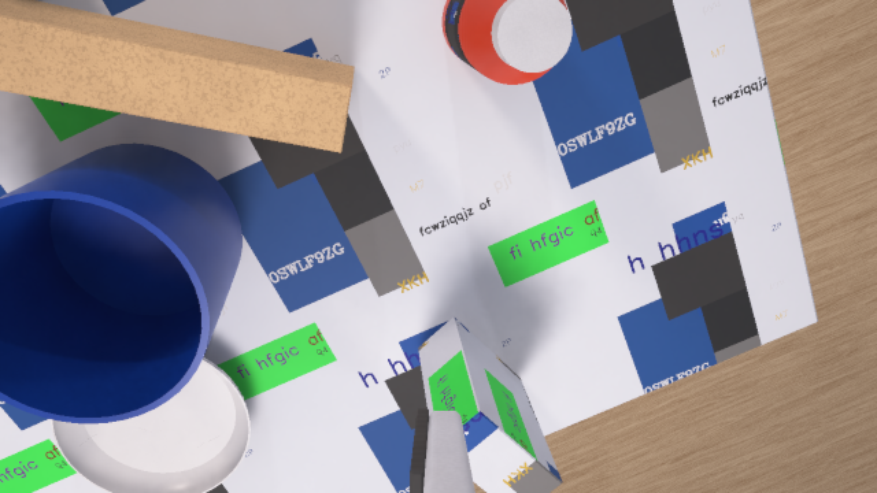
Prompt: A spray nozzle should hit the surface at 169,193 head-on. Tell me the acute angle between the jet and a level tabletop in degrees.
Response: 1

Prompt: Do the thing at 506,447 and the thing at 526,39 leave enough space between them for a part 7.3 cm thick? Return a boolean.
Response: True

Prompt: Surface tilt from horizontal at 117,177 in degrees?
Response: 89

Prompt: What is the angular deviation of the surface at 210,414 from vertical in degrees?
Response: 90

